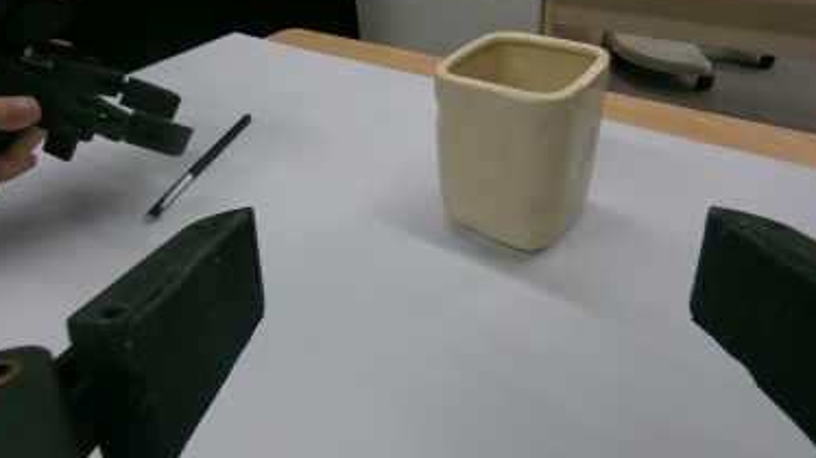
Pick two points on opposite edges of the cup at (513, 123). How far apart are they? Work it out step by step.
Physical size ≈ 12.8 cm
Edge pixels: (494, 238), (528, 34)
Apparent size = √((528 − 494)² + (238 − 34)²) = 207 px
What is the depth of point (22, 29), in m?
0.296
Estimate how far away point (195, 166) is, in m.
0.390
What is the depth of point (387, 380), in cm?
23.1
